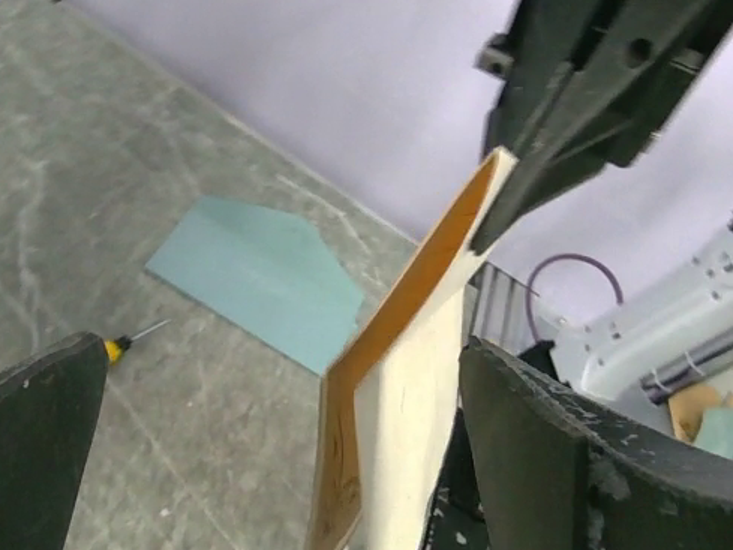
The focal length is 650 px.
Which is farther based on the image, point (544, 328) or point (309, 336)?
point (544, 328)

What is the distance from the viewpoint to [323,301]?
0.727 metres

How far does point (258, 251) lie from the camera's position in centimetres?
72.0

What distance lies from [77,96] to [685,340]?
665 mm

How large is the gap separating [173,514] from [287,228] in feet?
1.208

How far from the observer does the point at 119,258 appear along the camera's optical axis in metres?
0.613

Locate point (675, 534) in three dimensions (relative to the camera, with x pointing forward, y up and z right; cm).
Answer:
(6.5, -2.5, 3.0)

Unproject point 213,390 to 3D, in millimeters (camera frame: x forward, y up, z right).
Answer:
(585, -106, -141)

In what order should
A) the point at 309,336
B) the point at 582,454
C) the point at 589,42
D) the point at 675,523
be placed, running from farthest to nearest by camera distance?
the point at 309,336
the point at 589,42
the point at 582,454
the point at 675,523

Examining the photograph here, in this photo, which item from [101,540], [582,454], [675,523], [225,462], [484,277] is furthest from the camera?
[484,277]

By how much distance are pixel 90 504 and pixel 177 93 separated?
0.534 meters

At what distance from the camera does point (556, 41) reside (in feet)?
0.716

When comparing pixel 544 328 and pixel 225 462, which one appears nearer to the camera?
pixel 225 462

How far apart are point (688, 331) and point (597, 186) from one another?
33.4 centimetres

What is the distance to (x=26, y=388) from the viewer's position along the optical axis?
10.2 cm

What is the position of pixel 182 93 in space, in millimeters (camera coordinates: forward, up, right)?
(818, 235, -239)

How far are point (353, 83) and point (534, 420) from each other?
2.530 feet

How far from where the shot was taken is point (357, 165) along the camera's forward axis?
896 millimetres

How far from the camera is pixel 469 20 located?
74.4cm

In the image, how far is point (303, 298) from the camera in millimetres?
713

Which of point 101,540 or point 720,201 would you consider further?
point 720,201

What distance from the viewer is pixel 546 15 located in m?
0.219

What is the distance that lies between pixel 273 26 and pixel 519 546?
0.793 metres
